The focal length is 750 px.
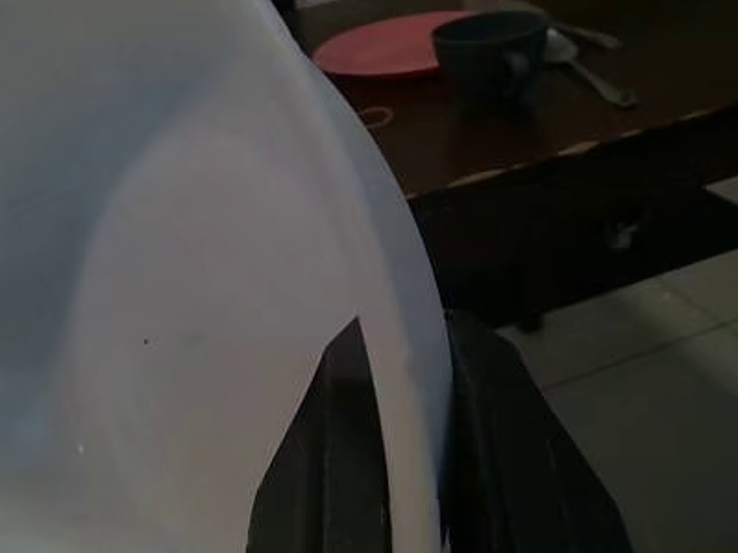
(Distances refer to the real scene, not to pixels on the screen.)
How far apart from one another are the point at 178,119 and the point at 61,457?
0.080 metres

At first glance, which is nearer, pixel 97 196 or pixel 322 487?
pixel 322 487

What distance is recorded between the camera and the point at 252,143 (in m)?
0.115

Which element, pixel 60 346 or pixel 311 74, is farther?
pixel 60 346

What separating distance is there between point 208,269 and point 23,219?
0.048 metres

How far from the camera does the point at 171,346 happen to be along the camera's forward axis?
0.138 metres

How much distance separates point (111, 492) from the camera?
0.155 metres

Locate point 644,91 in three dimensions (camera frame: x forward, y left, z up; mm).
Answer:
(555, -200, 135)

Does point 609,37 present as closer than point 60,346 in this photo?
No

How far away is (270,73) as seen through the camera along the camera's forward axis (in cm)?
6.9

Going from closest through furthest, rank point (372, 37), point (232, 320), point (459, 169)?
point (232, 320) → point (459, 169) → point (372, 37)

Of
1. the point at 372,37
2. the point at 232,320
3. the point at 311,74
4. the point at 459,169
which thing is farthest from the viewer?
the point at 372,37

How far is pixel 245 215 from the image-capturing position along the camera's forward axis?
0.120 metres

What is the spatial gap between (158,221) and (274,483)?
73mm

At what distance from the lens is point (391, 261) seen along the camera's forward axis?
7.0 centimetres

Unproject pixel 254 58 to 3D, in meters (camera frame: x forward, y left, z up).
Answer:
(0.069, 0.011, 0.021)

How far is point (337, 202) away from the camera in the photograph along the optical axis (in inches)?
2.64

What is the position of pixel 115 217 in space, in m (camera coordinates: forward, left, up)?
(0.140, 0.048, 0.011)

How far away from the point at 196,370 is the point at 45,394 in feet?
0.148

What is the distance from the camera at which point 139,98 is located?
125 mm

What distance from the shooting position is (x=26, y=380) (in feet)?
0.521

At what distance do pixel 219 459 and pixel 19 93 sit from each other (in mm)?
76

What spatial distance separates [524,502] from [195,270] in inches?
3.10
